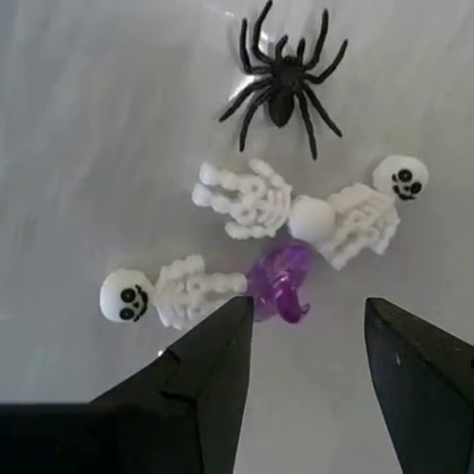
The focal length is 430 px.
If the black spider at (282, 80) is struck on the side facing away from the white skeleton at (171, 292), which way does it get knocked from the camera's view, right or left?
(A) left
(B) right
Answer: (A)
Sweeping the black spider at (282, 80) farther from the white skeleton at (171, 292): fingers go on which side of the black spider at (282, 80), left or right, in the camera view?
(A) right
(B) left
Answer: (B)
